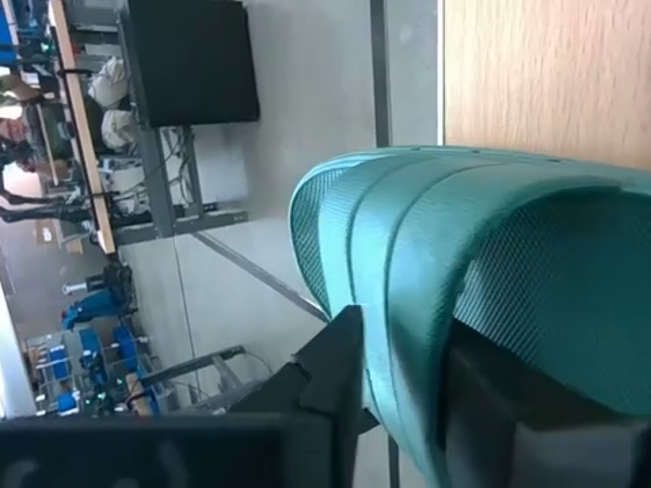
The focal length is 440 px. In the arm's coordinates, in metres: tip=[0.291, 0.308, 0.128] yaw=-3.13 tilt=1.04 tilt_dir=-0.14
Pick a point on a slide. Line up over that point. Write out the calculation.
Slide: at (566, 283)
Spot straight below the gripper: (477, 304)
Gap right in the image ≈ 0.020 m
Gap up in the image ≈ 0.010 m
Image right, in the arm's axes = (cos(yaw), sin(yaw)) = (cos(-3.13), sin(-3.13)) = (-1.000, -0.012)
Image up, in the arm's axes = (-sin(yaw), cos(yaw)) = (0.012, -1.000)
Move = gap right · image right + gap up · image up = 0.020 · (-1.000, -0.012) + 0.010 · (0.012, -1.000) = (-0.020, -0.010) m
Goal = tip + move = (0.291, 0.308) + (-0.020, -0.010) = (0.271, 0.298) m
Distance to move = √((-0.020)² + (-0.010)²) = 0.022 m
Lined up to begin with (within 0.02 m)? 0.022 ≥ 0.02, so no
